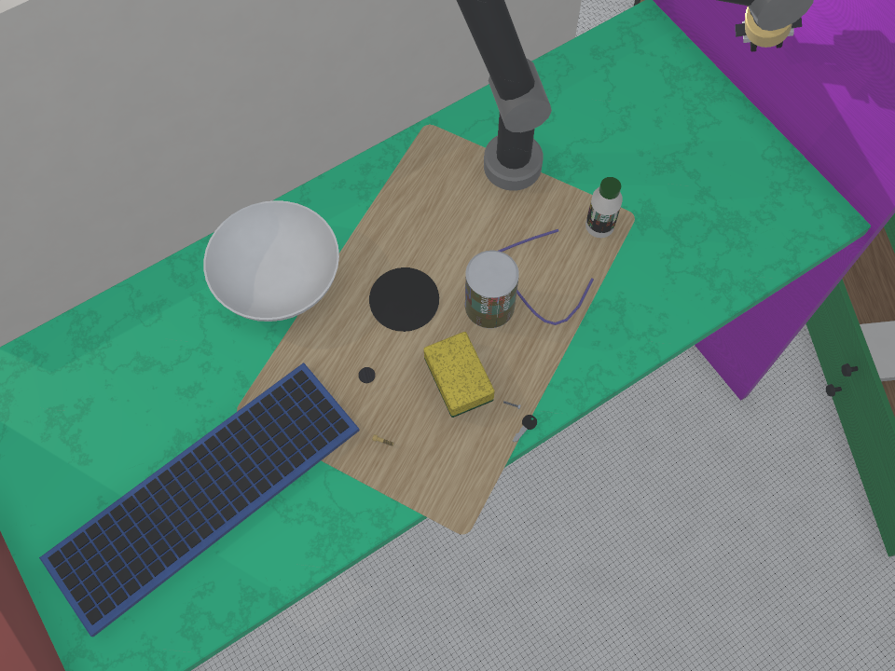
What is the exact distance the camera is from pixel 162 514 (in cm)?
127.9

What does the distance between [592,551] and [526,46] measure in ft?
3.467

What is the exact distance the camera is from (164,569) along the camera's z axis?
1.252 m

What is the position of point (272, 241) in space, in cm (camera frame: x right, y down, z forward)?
(-26.7, -14.3, 145.8)

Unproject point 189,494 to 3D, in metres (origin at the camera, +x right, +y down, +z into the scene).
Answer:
(-0.348, 0.215, 1.290)

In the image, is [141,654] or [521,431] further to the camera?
[521,431]

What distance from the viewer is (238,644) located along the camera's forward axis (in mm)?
1955

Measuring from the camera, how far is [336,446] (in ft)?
4.343

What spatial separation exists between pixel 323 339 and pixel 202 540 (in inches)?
12.97

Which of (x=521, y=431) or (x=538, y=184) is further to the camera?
(x=538, y=184)

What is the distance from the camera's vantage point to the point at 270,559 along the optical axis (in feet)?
4.171

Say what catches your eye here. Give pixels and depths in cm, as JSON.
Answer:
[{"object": "keyboard", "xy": [197, 499], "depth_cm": 128.7}]

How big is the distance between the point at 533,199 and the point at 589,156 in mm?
124

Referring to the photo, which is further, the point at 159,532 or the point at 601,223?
the point at 601,223

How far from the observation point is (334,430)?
1326mm

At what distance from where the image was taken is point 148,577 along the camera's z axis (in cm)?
124.5

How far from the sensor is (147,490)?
4.250 ft

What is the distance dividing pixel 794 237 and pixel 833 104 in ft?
0.661
